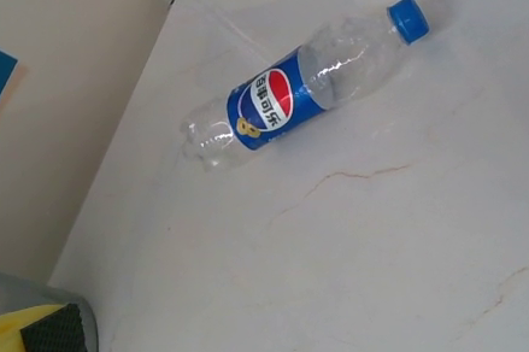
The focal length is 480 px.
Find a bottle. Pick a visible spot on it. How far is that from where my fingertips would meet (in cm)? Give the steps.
Where the fingertips would meet: at (314, 330), depth: about 9.4 cm
Bottle: at (353, 53), depth: about 35.3 cm
Ahead = object depth - fingertip depth = 35.3 - 9.4 = 25.9 cm
Right of the fingertips: about 3.3 cm
Down from the fingertips: about -11.4 cm
Distance = sqrt(ahead^2 + right^2 + down^2) = sqrt(25.9^2 + 3.3^2 + (-11.4)^2) = 28.5 cm
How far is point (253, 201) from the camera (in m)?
0.412
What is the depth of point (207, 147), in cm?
41.4
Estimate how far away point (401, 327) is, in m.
0.283
